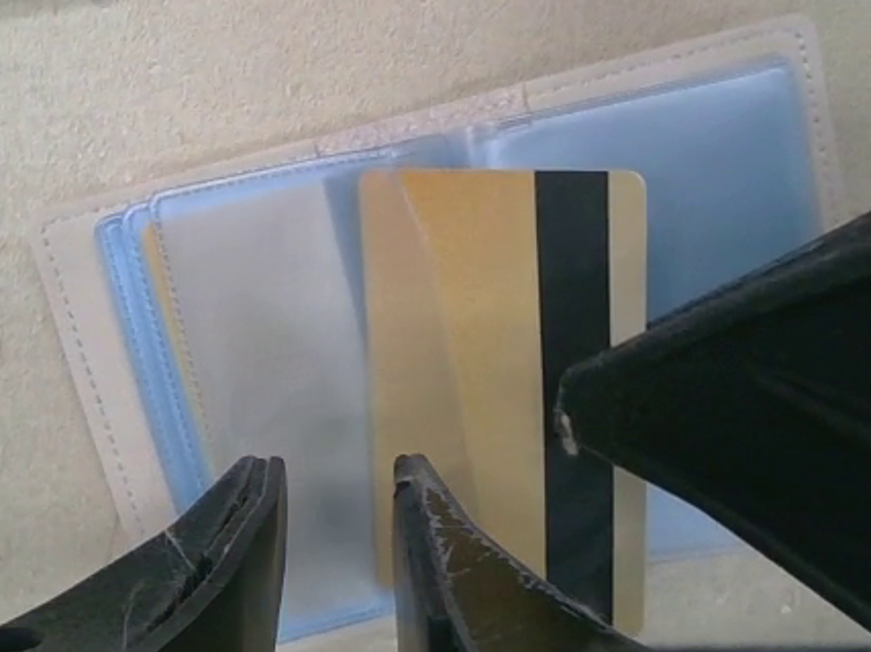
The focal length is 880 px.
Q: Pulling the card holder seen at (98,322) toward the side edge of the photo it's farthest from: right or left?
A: right
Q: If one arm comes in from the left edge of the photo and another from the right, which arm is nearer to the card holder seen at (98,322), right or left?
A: left
